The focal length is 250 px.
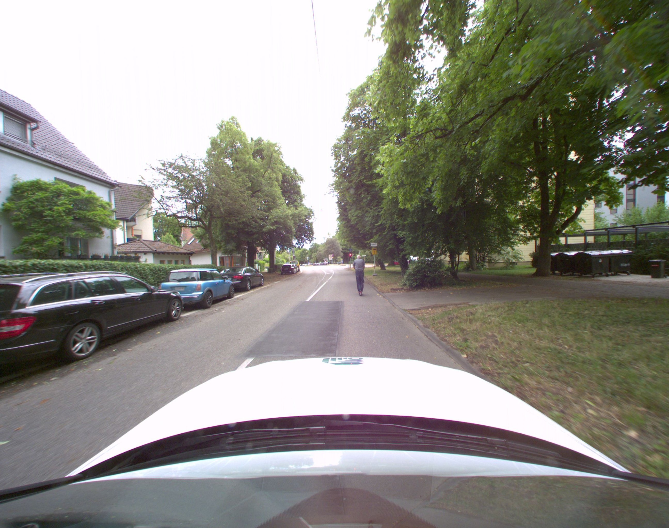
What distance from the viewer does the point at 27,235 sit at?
1210cm

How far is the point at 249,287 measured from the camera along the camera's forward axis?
14536mm

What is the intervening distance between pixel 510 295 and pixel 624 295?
3.19m

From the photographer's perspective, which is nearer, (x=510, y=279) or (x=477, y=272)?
(x=510, y=279)

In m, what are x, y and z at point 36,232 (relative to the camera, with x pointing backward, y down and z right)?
(-12.34, -1.46, -14.94)

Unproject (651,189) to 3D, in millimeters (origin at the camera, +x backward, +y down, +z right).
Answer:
(-46199, -13297, 57624)

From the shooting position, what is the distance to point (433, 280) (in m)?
13.1

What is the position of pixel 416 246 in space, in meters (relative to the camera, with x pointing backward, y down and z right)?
(-13.13, -0.83, 4.04)

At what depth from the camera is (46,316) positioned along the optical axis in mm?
3724

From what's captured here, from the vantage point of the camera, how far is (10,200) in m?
11.5

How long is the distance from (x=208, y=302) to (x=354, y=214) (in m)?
11.7

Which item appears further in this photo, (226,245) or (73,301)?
(226,245)

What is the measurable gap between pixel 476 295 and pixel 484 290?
5.00 ft

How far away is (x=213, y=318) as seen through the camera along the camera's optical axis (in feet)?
23.9

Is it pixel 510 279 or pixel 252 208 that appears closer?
pixel 510 279

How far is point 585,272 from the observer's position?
47.6ft

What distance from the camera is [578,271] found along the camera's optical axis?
15.0 meters

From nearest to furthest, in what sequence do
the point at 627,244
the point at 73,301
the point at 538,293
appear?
the point at 73,301
the point at 538,293
the point at 627,244

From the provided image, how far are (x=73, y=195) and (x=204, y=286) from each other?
34.6ft

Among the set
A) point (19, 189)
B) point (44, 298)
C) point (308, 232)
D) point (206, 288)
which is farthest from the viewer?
point (308, 232)

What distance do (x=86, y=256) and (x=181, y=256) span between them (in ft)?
43.6

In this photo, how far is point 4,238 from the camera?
1126 centimetres

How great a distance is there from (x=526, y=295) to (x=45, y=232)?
833 inches
